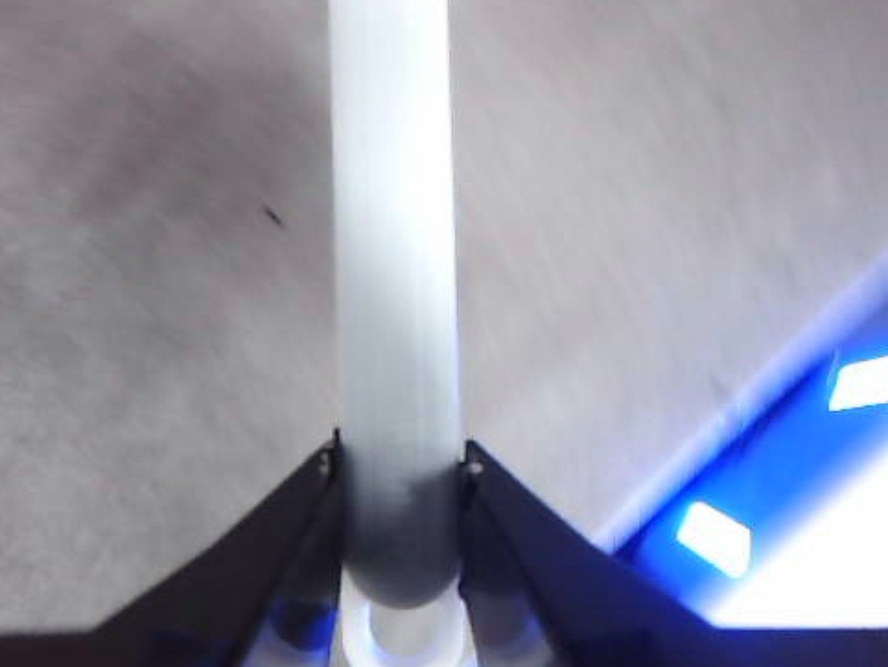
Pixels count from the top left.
need width of the small blue light at (712, 535) 1.6cm
How far does the small blue light at (712, 535) extend at its longest? 2.3cm
